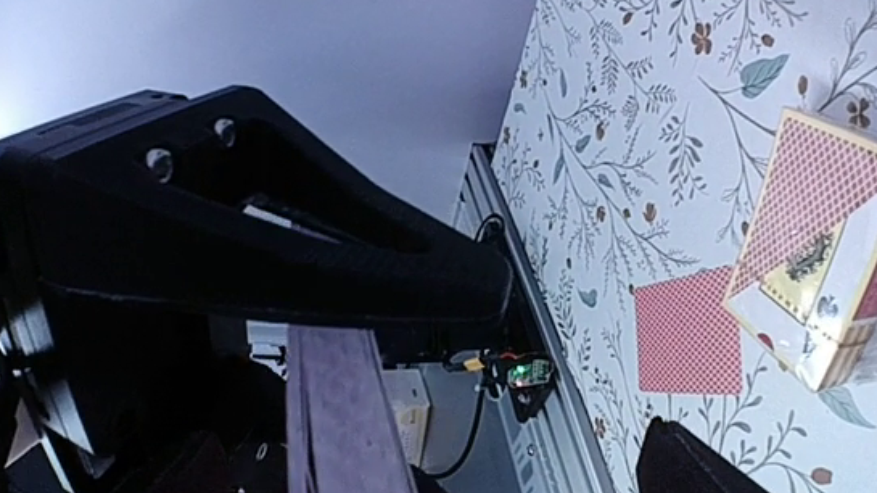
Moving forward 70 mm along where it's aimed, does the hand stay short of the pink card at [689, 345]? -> Yes
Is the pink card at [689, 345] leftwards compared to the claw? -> No
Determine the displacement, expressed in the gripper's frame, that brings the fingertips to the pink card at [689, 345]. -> Right: 139 mm, down: 99 mm, forward: 133 mm
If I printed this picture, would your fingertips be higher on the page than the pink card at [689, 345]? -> No
